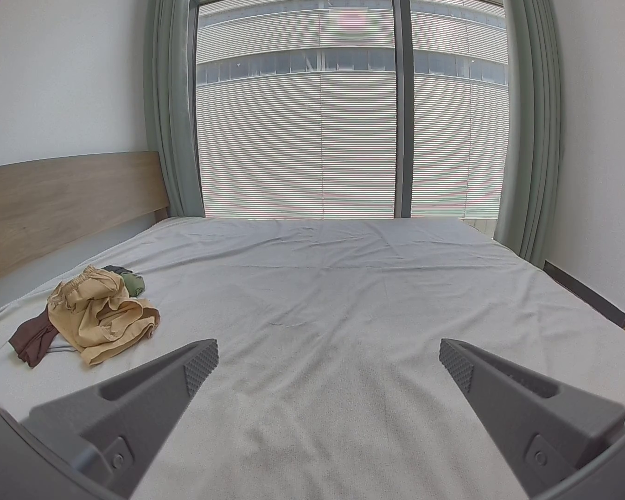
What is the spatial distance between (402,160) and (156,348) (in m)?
1.480

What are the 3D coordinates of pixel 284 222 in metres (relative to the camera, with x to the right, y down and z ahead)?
(-0.163, -0.161, 1.399)

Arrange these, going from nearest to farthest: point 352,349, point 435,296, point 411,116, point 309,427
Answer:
point 309,427, point 352,349, point 435,296, point 411,116

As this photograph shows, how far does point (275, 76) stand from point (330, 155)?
648 millimetres

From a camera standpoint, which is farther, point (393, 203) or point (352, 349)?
point (393, 203)

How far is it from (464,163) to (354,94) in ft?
2.753

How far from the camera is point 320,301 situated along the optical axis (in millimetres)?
651

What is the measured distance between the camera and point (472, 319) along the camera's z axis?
1.672ft

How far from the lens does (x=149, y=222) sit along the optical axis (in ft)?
4.594

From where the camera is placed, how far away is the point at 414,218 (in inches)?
55.64

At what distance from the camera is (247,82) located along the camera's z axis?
1.339 m

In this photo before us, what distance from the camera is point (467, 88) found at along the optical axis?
1120 millimetres

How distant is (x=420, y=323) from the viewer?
53.0cm

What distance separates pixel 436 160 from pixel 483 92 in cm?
57.6

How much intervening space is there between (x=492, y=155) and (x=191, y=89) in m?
2.100

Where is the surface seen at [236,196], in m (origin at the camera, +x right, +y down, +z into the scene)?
(-0.534, -0.364, 1.604)

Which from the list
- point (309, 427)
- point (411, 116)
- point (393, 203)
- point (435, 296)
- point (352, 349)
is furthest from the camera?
point (393, 203)

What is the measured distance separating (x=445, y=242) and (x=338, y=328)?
2.418 feet

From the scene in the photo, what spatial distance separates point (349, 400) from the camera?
14.59 inches

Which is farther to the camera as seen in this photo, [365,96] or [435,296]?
[365,96]

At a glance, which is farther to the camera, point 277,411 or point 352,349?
point 352,349

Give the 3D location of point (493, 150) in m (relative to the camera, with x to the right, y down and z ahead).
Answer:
(1.186, -0.624, 1.231)

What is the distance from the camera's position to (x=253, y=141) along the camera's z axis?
1.470 metres
